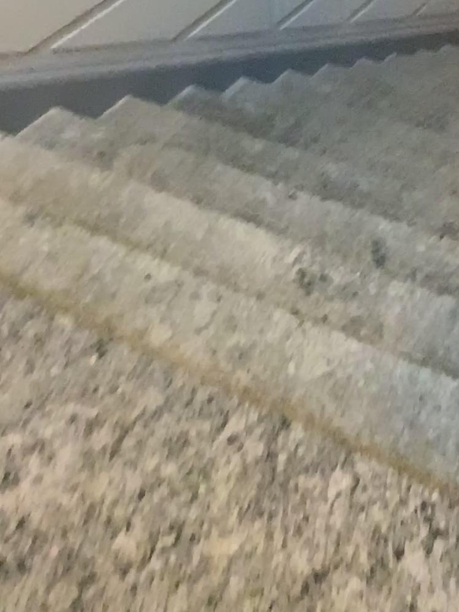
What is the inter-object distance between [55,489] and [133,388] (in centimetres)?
23

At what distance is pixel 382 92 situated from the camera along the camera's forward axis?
430cm

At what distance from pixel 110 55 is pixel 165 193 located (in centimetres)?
96

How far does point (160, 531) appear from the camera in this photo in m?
1.54

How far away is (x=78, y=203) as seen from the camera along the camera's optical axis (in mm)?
2562

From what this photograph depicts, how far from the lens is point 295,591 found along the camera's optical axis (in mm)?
1438

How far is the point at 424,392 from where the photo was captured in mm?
1863

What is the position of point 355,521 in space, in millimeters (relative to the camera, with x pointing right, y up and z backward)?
(189, -321, -1494)

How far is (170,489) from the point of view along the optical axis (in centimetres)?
159

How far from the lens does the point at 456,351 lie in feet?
6.77

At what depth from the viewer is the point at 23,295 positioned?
79.3 inches

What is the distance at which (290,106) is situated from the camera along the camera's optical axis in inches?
151

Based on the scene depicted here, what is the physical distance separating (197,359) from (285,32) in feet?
9.51

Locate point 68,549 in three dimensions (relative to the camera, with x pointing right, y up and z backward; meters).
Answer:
(-0.24, -0.36, -1.54)

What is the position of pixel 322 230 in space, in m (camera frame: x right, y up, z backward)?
(0.25, 0.20, -2.62)
